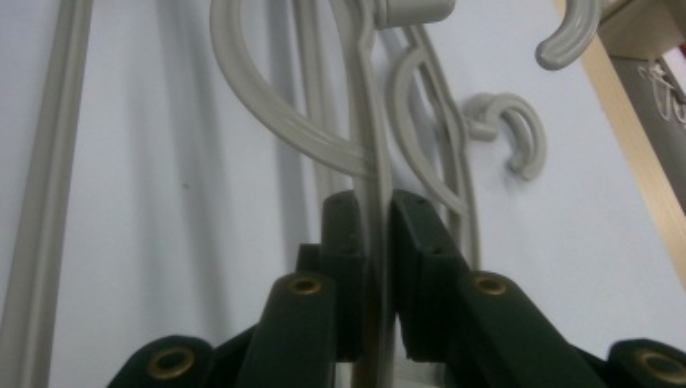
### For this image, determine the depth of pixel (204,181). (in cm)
20.4 centimeters.

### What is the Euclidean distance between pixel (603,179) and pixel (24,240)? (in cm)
39.9 centimeters.

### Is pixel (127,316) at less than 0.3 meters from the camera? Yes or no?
Yes.

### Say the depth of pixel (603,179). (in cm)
33.6 centimeters.

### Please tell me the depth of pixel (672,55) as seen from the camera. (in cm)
189.1 centimeters.

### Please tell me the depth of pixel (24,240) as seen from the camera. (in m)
0.165 meters.

